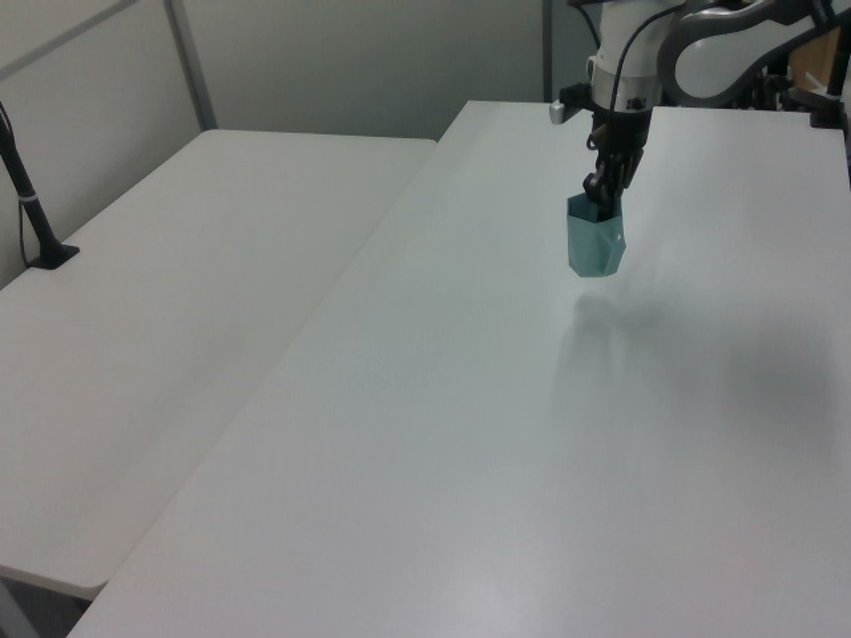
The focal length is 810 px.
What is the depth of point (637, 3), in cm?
94.0
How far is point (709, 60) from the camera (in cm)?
87.1
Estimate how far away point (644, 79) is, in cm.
99.9
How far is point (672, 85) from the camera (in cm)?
90.8
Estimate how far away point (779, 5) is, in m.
0.835
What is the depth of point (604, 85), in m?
1.021
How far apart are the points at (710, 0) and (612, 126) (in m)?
0.190
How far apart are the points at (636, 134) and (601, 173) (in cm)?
6.7
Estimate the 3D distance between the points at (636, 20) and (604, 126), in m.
0.148
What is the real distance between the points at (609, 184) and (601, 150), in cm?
6.1
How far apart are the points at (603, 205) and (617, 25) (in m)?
0.269
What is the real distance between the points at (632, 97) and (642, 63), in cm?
4.4
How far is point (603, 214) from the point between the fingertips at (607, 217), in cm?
1.9
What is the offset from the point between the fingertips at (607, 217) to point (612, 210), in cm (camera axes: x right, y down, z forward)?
0.2, -0.7, -2.3
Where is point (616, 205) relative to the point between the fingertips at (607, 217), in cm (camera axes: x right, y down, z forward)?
0.9, -1.5, -1.7
